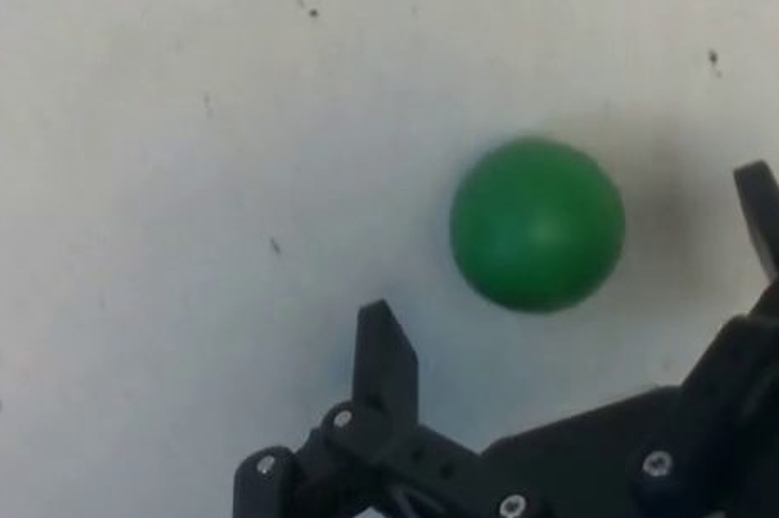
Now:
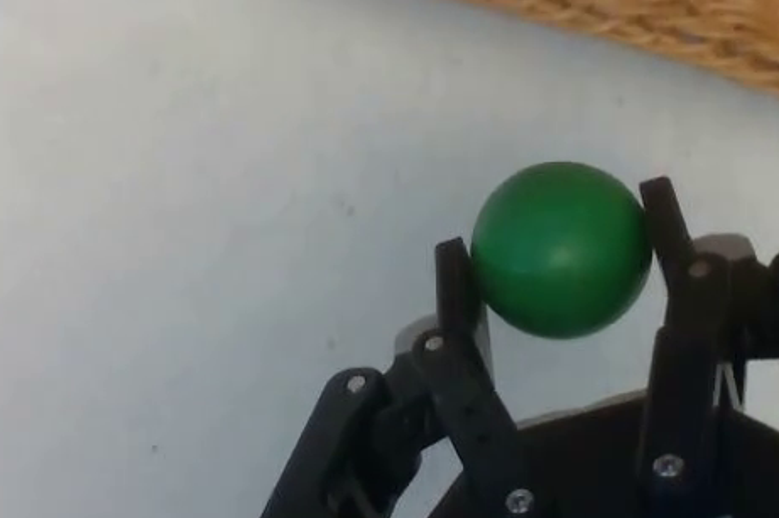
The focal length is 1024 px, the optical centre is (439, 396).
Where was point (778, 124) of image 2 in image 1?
out of view
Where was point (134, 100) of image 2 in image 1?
out of view
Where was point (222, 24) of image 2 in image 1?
out of view
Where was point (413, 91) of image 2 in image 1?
out of view
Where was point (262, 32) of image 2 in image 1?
out of view
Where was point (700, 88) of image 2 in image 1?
out of view
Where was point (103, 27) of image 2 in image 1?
out of view
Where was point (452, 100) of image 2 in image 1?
out of view
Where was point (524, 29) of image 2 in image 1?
out of view
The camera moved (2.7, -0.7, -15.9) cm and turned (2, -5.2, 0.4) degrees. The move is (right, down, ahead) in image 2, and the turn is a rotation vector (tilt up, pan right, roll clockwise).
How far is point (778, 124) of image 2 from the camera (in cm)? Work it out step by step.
Match in image 1: out of view, so can't triangulate
Depth by eye ≈ 37.1 cm
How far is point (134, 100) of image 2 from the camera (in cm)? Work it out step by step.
Match in image 1: out of view, so can't triangulate
Depth by eye ≈ 38.9 cm
